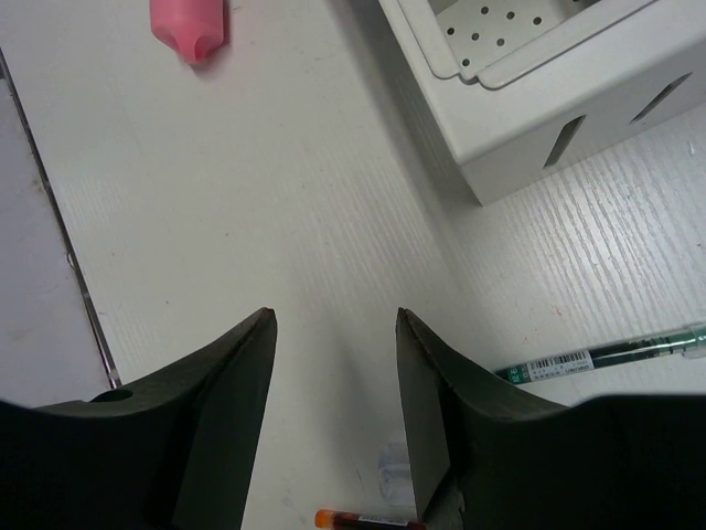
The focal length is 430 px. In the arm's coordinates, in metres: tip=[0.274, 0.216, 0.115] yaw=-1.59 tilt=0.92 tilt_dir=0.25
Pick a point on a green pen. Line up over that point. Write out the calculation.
Green pen: pixel (687, 341)
Spot straight below the gripper: (402, 298)
Offset right in the image ≈ 0.136 m
Offset up in the image ≈ -0.015 m
Image right, in the arm's axes = (cos(yaw), sin(yaw)) = (cos(-1.59), sin(-1.59)) = (-0.019, -1.000)
Image up, in the arm's axes = (-sin(yaw), cos(yaw)) = (1.000, -0.019)
Move = offset right × image right + offset up × image up = 0.136 × (-0.019, -1.000) + (-0.015) × (1.000, -0.019) = (-0.018, -0.136) m
Goal = tip + move = (0.274, 0.216) + (-0.018, -0.136) = (0.256, 0.080) m
Length of the move = √((-0.018)² + (-0.136)²) = 0.137 m
Lined up before the move (within 0.02 m)? 0.137 ≥ 0.02, so no
